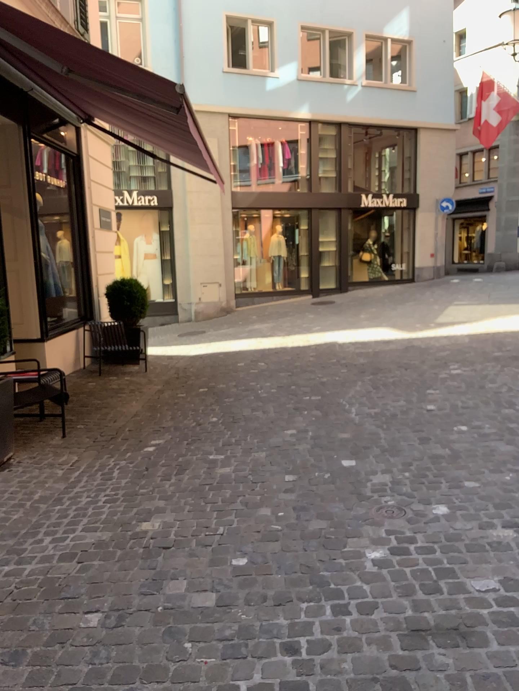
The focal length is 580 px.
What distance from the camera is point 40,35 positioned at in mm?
3840

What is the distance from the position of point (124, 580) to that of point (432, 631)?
1282 millimetres

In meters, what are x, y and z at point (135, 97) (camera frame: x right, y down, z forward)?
(-0.95, -1.86, 4.36)

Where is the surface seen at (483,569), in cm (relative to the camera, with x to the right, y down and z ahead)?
(91, 92, 236)

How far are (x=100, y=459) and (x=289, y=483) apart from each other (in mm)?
1561

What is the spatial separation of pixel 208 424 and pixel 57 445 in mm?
1234

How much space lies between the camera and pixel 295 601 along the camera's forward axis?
2.25m

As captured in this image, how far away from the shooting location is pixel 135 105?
444 cm

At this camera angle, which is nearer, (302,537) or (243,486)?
(302,537)

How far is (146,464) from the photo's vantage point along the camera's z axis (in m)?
4.04

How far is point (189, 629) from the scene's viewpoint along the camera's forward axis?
2.12 metres

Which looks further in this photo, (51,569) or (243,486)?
(243,486)

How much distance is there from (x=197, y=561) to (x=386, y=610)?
874mm

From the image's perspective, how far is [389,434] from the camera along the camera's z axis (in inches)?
166

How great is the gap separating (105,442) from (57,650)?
8.67 ft

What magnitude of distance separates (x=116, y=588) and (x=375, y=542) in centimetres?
116

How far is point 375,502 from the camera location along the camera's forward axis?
10.1ft

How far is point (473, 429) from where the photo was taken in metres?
4.16

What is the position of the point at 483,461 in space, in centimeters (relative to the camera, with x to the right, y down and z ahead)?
(137, 72, 354)

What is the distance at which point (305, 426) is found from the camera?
15.1 feet
